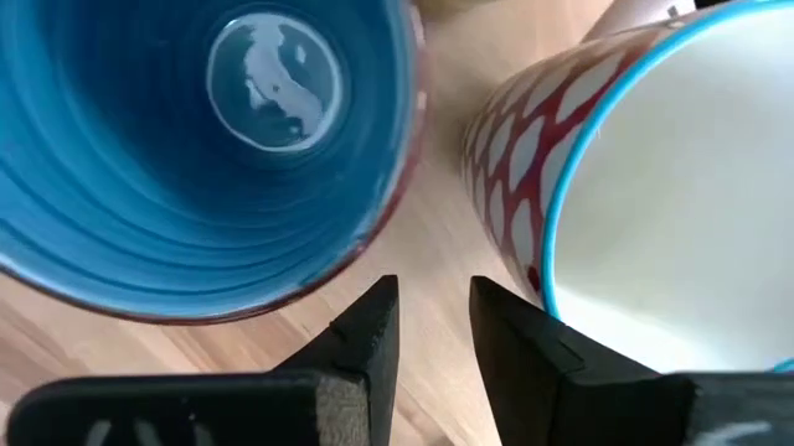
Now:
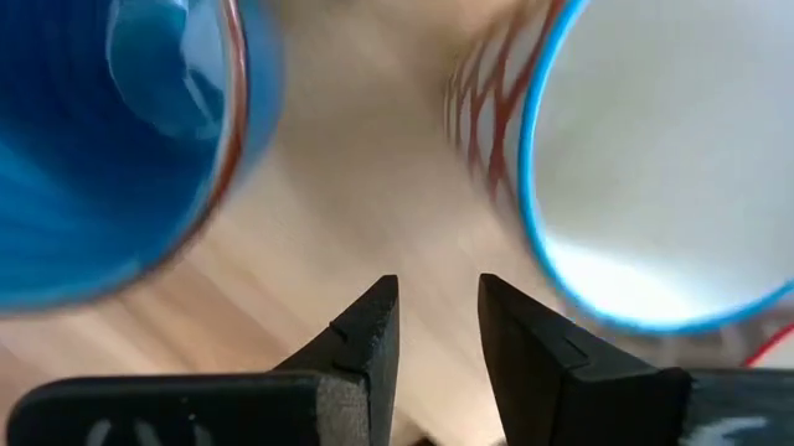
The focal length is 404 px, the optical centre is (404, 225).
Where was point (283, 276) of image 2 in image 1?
[336, 286]
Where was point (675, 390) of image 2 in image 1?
on the gripper
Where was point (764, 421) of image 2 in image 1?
on the gripper
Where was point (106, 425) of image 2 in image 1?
on the gripper
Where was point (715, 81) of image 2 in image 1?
out of view
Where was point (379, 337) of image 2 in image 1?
on the gripper
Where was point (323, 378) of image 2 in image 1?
on the gripper
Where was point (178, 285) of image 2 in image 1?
hidden
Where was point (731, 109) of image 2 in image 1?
out of view
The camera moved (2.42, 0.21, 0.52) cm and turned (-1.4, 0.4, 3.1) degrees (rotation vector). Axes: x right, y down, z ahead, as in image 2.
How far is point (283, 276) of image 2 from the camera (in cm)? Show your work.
In image 1: (336, 286)
Lens distortion: small
Without the rotation = (336, 286) rotated by (1.4, -0.4, -3.1) degrees = (336, 280)
Parallax in x = 336 - 283 = 53 px
Pixels from centre = 336 - 404 = -68 px
Depth = (focal length * move right - pixels from centre * move ahead) / parallax = (404 * 2.42 - (-68) * 0.52) / 53 = (977.68 - (-35.36)) / 53 = 1013.04 / 53 = 19.1 cm
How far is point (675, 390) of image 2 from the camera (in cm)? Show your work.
In image 1: it moves with the camera, so can't triangulate
Estimated depth: about 4.0 cm
